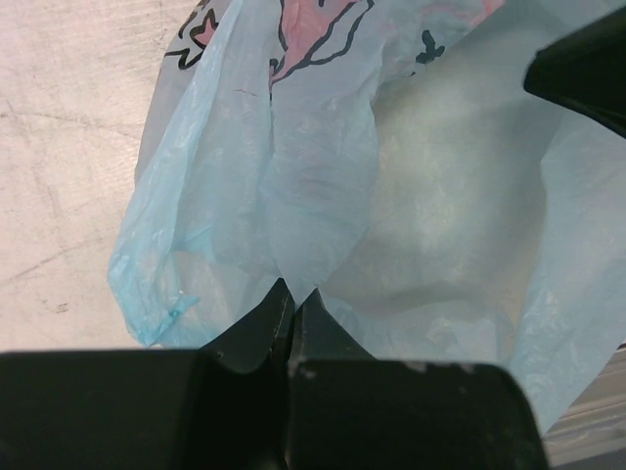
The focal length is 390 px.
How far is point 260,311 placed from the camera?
0.103 metres

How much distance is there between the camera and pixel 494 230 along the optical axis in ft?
0.943

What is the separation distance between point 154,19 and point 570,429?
1.427 feet

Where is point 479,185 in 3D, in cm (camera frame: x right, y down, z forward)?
(12.4, -4.0, 28.2)

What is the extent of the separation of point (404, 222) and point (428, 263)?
1.46 inches

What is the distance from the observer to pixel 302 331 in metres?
0.090

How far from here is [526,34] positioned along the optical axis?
0.255 metres

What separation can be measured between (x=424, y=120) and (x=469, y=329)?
0.158 meters

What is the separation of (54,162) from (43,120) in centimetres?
2.6

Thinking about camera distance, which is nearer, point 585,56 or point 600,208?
point 585,56

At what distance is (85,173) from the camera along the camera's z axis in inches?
9.89

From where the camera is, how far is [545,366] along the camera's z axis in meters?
0.286

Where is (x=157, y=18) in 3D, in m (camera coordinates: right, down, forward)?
(-0.096, -0.139, 0.240)

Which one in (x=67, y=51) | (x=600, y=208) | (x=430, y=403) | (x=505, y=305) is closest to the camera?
(x=430, y=403)

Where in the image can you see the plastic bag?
[323, 186]

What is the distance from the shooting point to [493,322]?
29.4cm

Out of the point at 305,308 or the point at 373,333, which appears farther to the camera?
the point at 373,333

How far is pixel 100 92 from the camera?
244 mm
